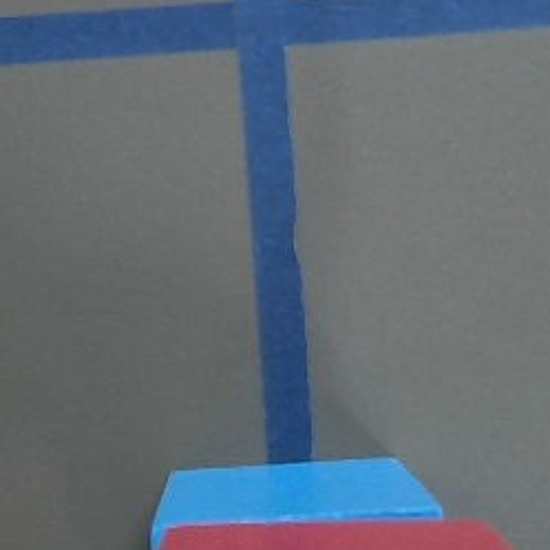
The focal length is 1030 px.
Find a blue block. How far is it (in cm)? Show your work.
Location: (312, 491)
Opposite edges: (156, 514), (416, 480)
Apparent span = sqrt((416 - 156)^2 + (514 - 480)^2) = 262 px
Actual span: about 4.9 cm
Distance = focal length * actual span / apparent span = 1030 * 4.9 / 262 = 19.3 cm
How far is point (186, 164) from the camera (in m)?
0.22
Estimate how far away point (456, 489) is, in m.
0.22
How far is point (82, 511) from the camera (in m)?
0.22
